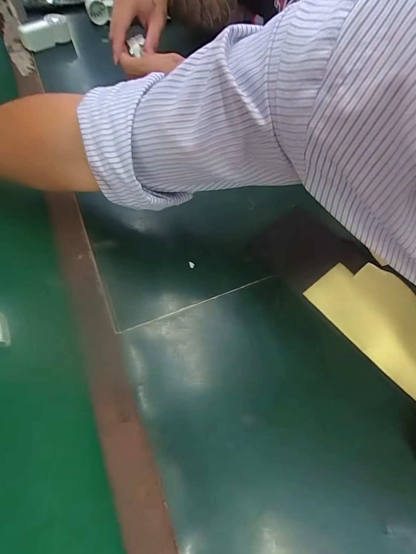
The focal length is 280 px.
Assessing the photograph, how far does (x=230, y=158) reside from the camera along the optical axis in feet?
0.767

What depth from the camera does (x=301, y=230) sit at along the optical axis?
0.367m

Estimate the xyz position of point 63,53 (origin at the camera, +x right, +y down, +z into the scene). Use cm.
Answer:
(-29.3, -45.5, 57.9)

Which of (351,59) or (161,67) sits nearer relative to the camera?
(351,59)

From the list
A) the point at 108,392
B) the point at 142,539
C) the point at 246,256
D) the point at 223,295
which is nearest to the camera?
the point at 142,539

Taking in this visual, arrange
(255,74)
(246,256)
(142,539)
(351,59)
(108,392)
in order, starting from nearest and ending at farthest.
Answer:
(351,59) → (255,74) → (142,539) → (108,392) → (246,256)

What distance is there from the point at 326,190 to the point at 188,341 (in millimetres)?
206

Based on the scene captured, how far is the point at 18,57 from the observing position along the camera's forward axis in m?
0.541

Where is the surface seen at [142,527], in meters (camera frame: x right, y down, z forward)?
(-0.054, 0.207, 0.235)

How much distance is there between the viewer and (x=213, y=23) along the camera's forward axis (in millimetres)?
577

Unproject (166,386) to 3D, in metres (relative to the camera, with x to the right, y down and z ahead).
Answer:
(-0.043, 0.114, 0.297)

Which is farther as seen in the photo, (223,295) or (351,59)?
(223,295)

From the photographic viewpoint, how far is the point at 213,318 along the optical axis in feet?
1.072

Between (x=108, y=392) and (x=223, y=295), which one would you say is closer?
(x=108, y=392)

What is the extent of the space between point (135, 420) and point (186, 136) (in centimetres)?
26.5

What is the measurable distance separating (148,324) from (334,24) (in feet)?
0.914

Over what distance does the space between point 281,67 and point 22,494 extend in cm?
45.7

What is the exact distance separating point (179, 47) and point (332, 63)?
2.076 feet

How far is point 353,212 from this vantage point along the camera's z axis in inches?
8.21

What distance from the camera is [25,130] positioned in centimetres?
27.1

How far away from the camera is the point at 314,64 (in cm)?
15.2

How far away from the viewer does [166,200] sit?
279 millimetres

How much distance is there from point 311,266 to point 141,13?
467 mm
